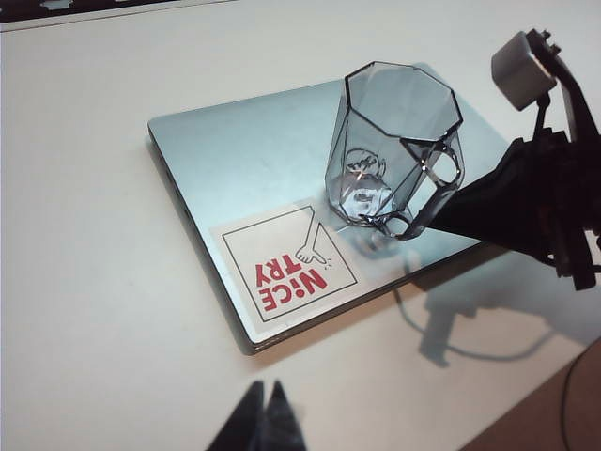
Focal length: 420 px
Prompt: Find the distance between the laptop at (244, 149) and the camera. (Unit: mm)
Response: 375 mm.

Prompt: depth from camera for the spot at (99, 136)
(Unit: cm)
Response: 38.3 cm.

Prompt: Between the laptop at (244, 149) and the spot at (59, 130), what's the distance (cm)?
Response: 16.6 cm.

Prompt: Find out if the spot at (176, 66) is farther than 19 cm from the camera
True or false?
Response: True.

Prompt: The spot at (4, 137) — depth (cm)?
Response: 36.6 cm.

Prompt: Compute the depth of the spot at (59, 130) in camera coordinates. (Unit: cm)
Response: 38.0 cm.

